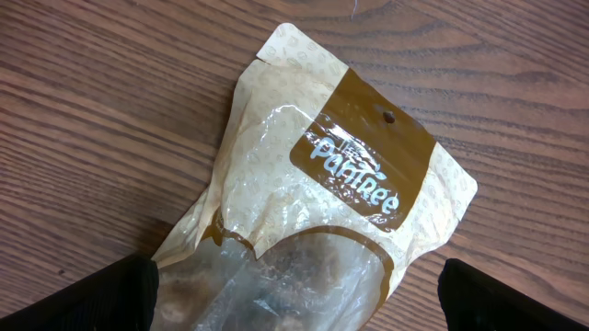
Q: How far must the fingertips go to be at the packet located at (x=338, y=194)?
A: 6.4 cm
